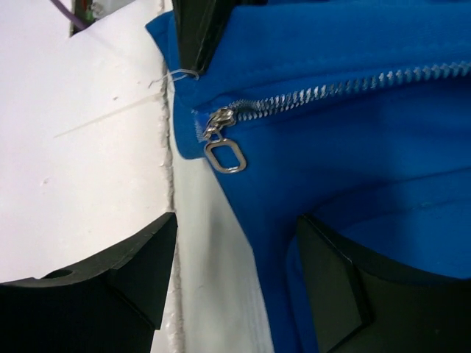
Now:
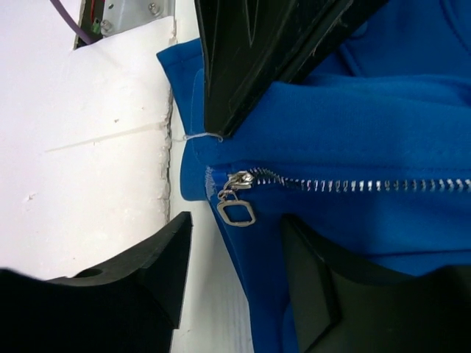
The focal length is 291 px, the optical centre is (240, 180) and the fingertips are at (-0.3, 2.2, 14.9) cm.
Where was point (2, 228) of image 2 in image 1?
[22, 213]
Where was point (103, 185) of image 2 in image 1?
[109, 161]
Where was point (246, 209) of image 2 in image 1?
[233, 151]
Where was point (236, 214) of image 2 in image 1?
[225, 157]
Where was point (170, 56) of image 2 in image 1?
[158, 25]
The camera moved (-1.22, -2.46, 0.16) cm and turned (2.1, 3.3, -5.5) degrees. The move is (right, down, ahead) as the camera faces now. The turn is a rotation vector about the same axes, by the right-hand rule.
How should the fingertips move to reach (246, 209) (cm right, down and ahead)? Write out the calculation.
Same point in image 1: (233, 151)
Lens distortion: small
With the camera's turn undone = (233, 151) rotated by (-2.1, -3.3, 5.5) degrees = (219, 160)
Shift in y = 160 − 209 = -49 px
Pixels from centre = 160 − 180 = -20 px
Depth = (focal length × move down − pixels from centre × move ahead) / shift = (291 × (-2.46) − (-20) × 0.16) / (-49) = (-715.86 − (-3.2)) / (-49) = -712.66 / (-49) = 14.5 cm
Right of the camera = (x − centre x) × depth / focal length = (246 − 240) × 14.5 / 291 = 0.3 cm
Down from the camera = (y − centre y) × depth / focal length = (209 − 180) × 14.5 / 291 = 1.4 cm
Offset = (right, down, depth) − fingertips = (0.3, 1.4, 14.5) − (-0.3, 2.2, 14.9) = (0.6, -0.8, -0.4) cm
Would closing now pinch that exact spot? yes
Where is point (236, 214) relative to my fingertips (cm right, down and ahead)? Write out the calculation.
Same point in image 1: (225, 157)
Lens distortion: small
With the camera's turn undone = (225, 157) rotated by (-2.1, -3.3, 5.5) degrees = (210, 165)
Shift in y = 165 − 214 = -49 px
Pixels from centre = 165 − 180 = -15 px
Depth = (focal length × move down − pixels from centre × move ahead) / shift = (291 × (-2.46) − (-15) × 0.16) / (-49) = (-715.86 − (-2.4)) / (-49) = -713.46 / (-49) = 14.6 cm
Right of the camera = (x − centre x) × depth / focal length = (236 − 240) × 14.6 / 291 = -0.2 cm
Down from the camera = (y − centre y) × depth / focal length = (214 − 180) × 14.6 / 291 = 1.7 cm
Offset = (right, down, depth) − fingertips = (-0.2, 1.7, 14.6) − (-0.3, 2.2, 14.9) = (0.1, -0.5, -0.3) cm
Would closing now pinch that exact spot? yes
